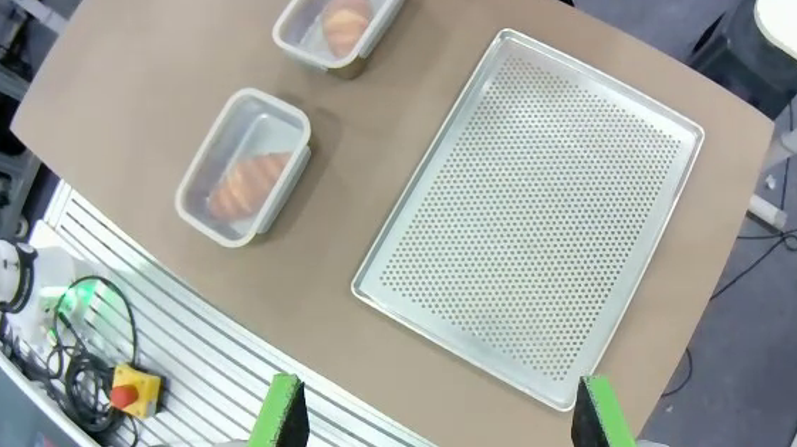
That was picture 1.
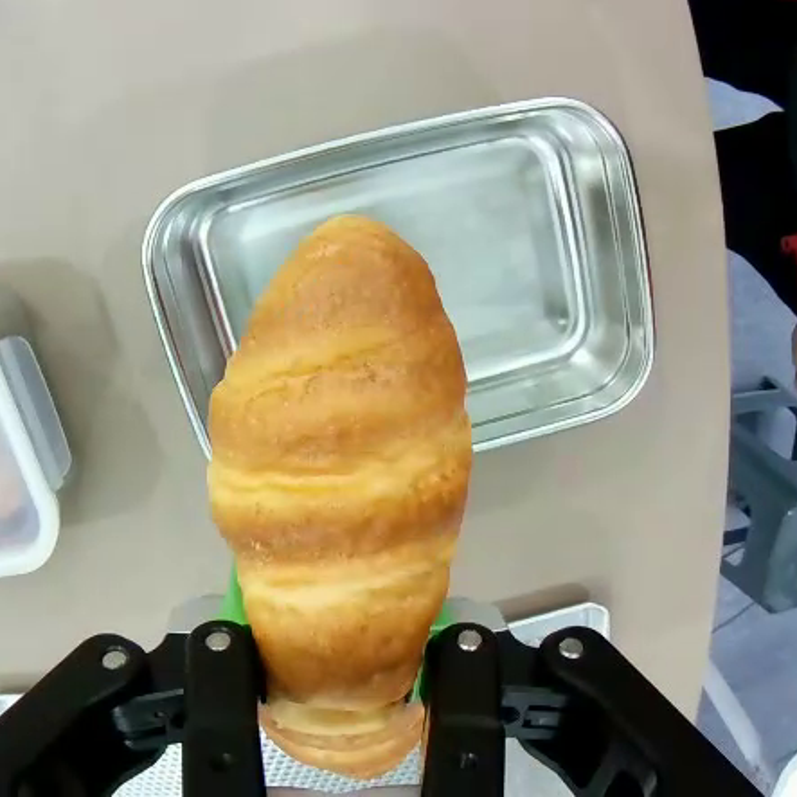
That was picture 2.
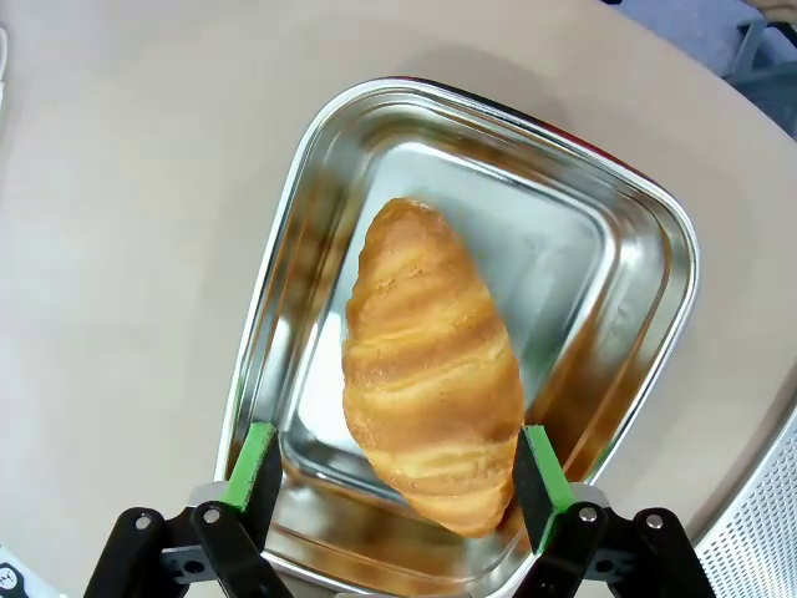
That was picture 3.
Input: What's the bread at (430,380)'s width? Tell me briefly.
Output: A gripper closing on the bread at (430,380) needs an opening of about 0.062 m.
